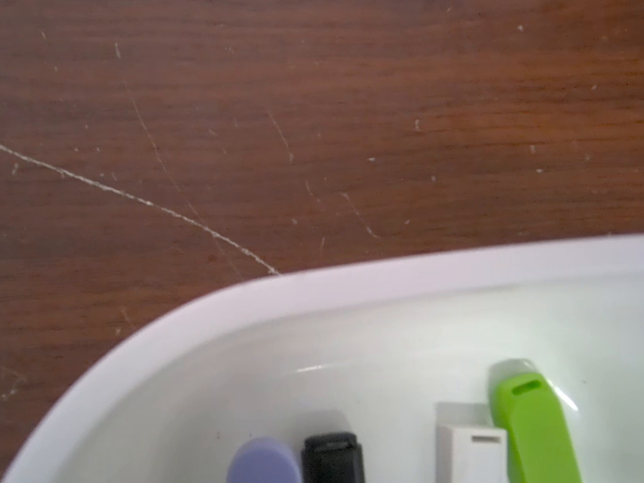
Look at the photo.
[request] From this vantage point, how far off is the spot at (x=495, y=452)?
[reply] Seen from the camera, the spot at (x=495, y=452) lies at a depth of 4.4 inches.
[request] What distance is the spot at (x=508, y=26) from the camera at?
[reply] The distance between the lens and the spot at (x=508, y=26) is 6.0 inches.
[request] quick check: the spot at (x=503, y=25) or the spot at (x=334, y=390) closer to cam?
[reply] Of the spot at (x=503, y=25) and the spot at (x=334, y=390), the lower depth value goes to the spot at (x=334, y=390).
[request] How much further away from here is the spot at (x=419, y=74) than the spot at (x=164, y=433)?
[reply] From the camera, the spot at (x=419, y=74) is more distant than the spot at (x=164, y=433) by 1.7 inches.
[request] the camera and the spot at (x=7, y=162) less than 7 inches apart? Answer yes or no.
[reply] yes
